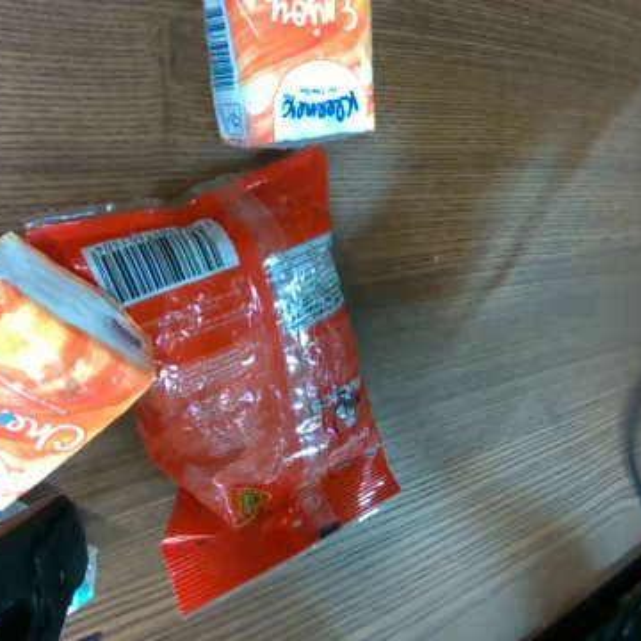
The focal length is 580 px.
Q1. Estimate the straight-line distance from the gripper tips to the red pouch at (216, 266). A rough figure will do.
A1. 12 cm

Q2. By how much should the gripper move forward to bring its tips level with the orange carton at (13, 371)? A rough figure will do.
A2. 6 cm

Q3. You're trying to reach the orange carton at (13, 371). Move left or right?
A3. left

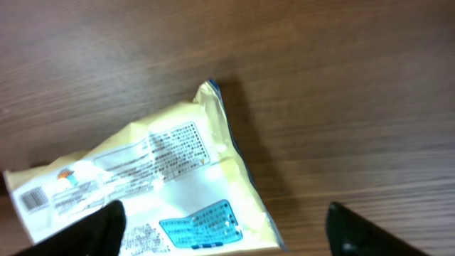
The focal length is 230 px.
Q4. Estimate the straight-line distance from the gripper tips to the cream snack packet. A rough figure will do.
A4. 9 cm

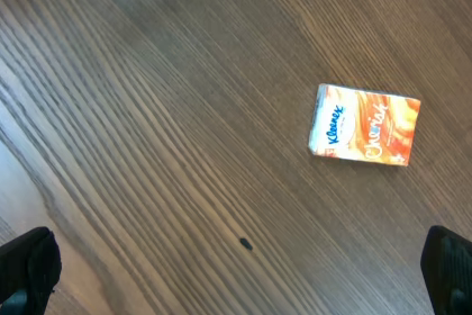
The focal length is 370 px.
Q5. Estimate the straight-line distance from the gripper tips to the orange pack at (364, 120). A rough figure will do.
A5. 19 cm

